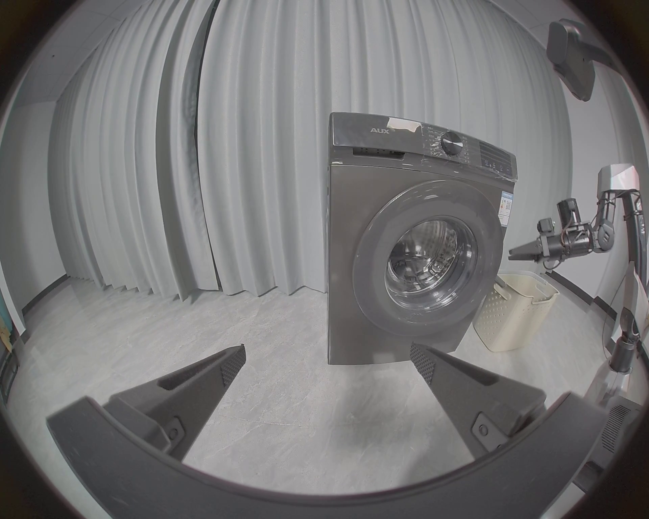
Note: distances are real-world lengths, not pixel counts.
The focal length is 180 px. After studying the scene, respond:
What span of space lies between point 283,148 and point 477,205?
0.870m

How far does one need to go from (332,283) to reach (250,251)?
67.7 cm

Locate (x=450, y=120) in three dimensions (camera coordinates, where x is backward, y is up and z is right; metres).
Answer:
(-0.712, 0.814, 0.743)

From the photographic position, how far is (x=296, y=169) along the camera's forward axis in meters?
0.875

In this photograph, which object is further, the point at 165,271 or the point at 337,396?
the point at 165,271

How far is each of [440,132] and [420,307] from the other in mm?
520

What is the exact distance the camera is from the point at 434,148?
0.333 metres

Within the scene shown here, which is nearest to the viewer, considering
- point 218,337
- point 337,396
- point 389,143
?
point 389,143

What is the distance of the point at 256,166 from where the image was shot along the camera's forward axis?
0.855 meters

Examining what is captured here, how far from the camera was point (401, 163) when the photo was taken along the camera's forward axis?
0.357 metres

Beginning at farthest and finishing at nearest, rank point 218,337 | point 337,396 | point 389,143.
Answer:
point 218,337
point 337,396
point 389,143

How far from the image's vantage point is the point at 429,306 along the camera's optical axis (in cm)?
53.0

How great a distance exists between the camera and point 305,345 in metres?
0.765

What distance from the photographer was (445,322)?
1.837 feet

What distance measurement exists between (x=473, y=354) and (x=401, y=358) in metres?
0.403

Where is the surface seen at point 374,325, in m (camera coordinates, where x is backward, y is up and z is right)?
(-0.554, -0.223, 0.169)

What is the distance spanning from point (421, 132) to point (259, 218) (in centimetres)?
87.9

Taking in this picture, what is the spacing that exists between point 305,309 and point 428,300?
0.680 metres

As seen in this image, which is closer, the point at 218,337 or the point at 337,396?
the point at 337,396

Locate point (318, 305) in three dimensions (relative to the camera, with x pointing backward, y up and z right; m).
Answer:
(-1.045, -0.281, -0.028)

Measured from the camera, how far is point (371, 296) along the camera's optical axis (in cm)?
46.0

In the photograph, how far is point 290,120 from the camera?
767 mm

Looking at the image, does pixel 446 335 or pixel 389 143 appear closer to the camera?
pixel 389 143
